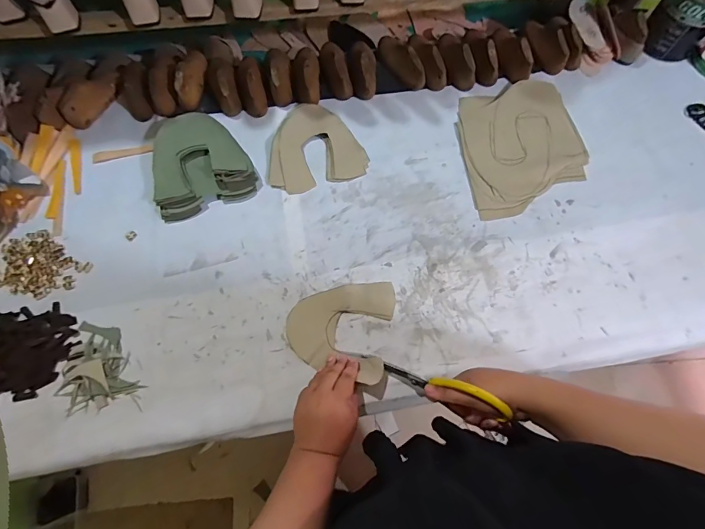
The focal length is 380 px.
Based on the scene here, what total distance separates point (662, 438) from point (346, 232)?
0.477 meters

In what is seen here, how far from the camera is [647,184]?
0.681 metres

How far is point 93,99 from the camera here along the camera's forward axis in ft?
2.345

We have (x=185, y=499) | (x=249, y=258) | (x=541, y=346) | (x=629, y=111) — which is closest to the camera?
(x=541, y=346)

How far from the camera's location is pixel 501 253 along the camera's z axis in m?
0.639

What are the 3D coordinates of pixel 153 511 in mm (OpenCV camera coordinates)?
(-625, 777, 1206)

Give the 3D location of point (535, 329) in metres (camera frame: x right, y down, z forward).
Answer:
(0.283, 0.100, 0.591)

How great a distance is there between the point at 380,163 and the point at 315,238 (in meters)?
0.188

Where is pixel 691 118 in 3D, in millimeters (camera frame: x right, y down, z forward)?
(643, -276, 728)

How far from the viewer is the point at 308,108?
2.389 feet

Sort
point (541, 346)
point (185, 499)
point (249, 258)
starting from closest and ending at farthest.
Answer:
point (541, 346), point (249, 258), point (185, 499)

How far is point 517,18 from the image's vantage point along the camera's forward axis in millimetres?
991

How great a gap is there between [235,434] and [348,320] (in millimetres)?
231

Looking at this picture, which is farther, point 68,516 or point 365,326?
point 68,516

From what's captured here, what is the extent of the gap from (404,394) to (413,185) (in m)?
0.359

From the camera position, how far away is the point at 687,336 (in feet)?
1.921

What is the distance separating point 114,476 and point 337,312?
1.114m

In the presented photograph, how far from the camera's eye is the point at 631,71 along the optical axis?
0.765 m

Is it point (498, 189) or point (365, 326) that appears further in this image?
point (498, 189)

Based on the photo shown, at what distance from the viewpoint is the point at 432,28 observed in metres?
0.993

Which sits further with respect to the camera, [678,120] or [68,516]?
[68,516]

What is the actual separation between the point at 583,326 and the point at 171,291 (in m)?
0.658

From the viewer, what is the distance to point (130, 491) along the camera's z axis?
1206 mm
